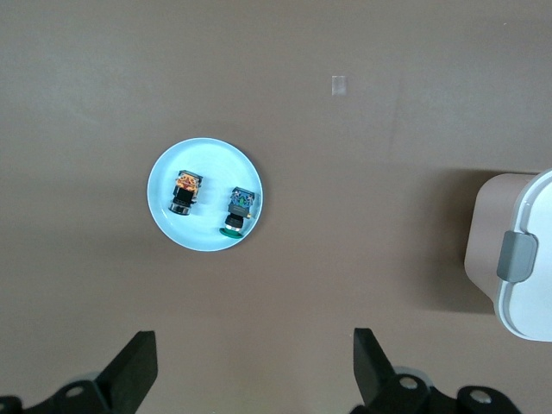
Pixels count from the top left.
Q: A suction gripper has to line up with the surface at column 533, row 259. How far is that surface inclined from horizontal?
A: 9 deg
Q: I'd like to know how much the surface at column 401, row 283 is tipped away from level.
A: 0 deg
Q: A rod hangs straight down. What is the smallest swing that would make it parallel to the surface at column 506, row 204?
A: 14 deg
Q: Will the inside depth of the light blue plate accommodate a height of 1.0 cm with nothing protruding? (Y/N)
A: Y
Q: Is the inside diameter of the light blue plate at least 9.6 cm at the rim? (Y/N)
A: Y
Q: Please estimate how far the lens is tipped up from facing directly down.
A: 11 deg
